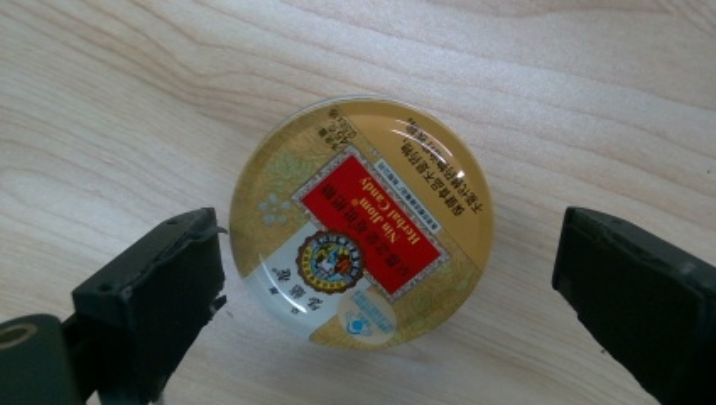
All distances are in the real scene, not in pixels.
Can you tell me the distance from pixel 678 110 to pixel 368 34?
101 millimetres

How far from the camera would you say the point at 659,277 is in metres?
0.063

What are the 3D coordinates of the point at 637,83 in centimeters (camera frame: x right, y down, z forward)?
(8.7, -3.7, 11.4)

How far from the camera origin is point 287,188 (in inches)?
3.67

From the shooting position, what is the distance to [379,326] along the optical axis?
0.103m

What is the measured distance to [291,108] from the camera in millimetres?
111

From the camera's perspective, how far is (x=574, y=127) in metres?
0.116

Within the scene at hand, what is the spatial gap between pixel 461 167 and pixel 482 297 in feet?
0.189

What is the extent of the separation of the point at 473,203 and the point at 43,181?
0.129 metres

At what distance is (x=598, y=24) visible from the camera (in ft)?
0.358

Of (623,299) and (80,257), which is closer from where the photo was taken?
(623,299)

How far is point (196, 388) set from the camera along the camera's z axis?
13.2 cm

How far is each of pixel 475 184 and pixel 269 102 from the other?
6.4cm

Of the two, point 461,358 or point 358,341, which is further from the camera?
point 461,358

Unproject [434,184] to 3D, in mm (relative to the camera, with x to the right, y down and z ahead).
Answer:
(20, -4, 94)

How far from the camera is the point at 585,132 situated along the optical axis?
116 mm

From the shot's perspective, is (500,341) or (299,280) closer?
(299,280)

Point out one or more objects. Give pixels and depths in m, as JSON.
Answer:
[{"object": "candy tin", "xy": [362, 221], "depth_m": 0.096}, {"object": "wooden desk", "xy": [127, 102], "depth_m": 0.108}]
